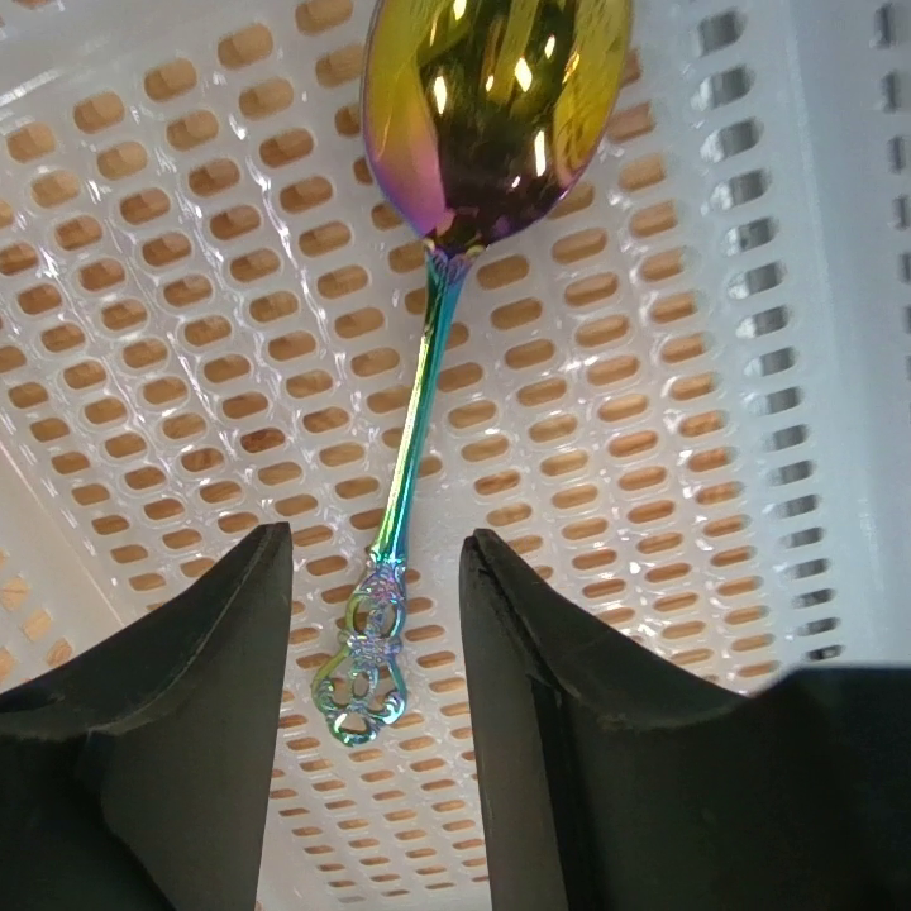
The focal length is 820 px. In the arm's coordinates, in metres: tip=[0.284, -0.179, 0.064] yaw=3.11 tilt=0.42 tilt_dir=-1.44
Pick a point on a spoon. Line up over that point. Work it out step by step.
Spoon: pixel (420, 378)
Spot straight below the gripper: (387, 438)
Gap right in the image ≈ 0.007 m
Gap up in the image ≈ 0.018 m
Image right, in the arm's axes = (cos(yaw), sin(yaw)) = (cos(3.11), sin(3.11)) = (-1.000, 0.032)
Image up, in the arm's axes = (-sin(yaw), cos(yaw)) = (-0.032, -1.000)
Move = gap right × image right + gap up × image up = 0.007 × (-1.000, 0.032) + 0.018 × (-0.032, -1.000) = (-0.008, -0.018) m
Target = tip + move = (0.284, -0.179) + (-0.008, -0.018) = (0.276, -0.197) m
Length of the move = √((-0.008)² + (-0.018)²) = 0.01970 m
Already lined up (within 0.02 m)? 0.01970 < 0.02, so yes
